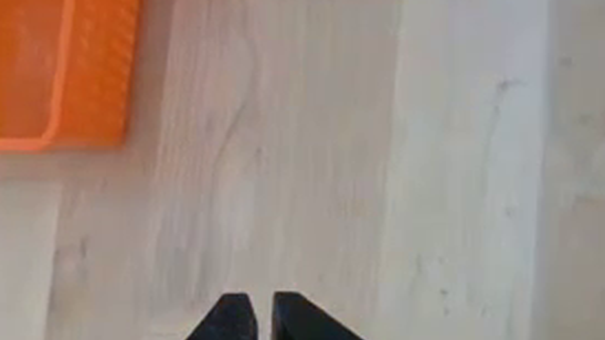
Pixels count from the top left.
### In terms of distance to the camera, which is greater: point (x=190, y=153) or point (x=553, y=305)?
I think point (x=190, y=153).

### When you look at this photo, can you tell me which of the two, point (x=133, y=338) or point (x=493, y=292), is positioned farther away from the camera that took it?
Probably point (x=133, y=338).

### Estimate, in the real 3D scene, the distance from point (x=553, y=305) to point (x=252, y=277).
Looks like 9.8cm.

